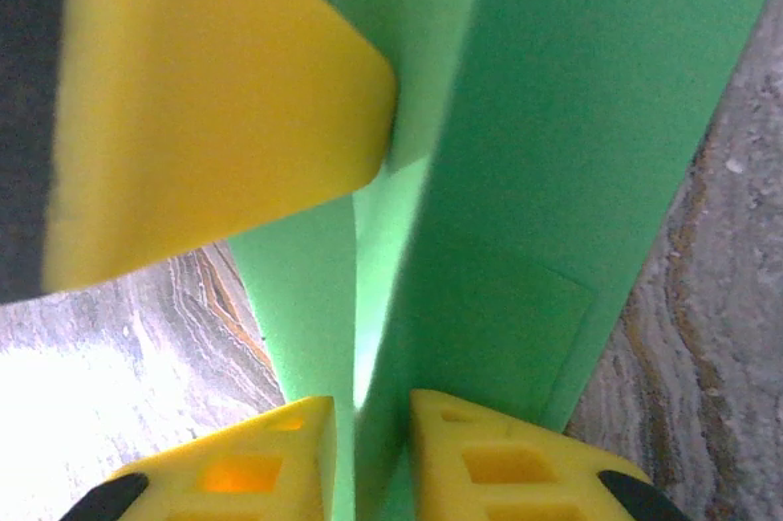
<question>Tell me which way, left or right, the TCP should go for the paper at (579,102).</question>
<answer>right</answer>
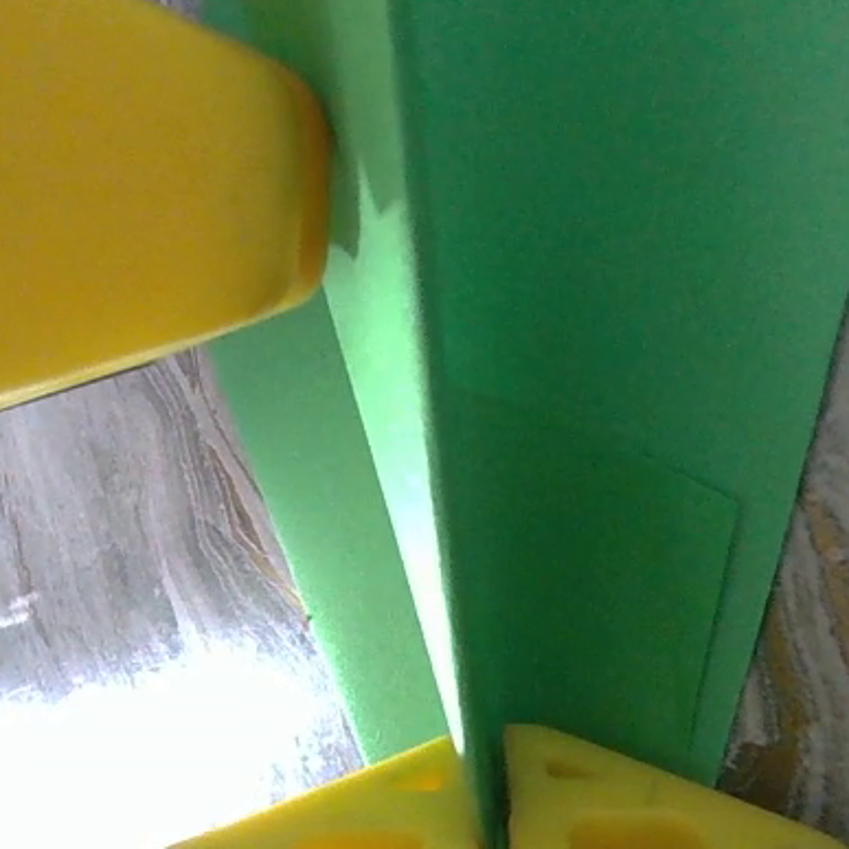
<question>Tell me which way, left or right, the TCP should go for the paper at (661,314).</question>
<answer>right</answer>
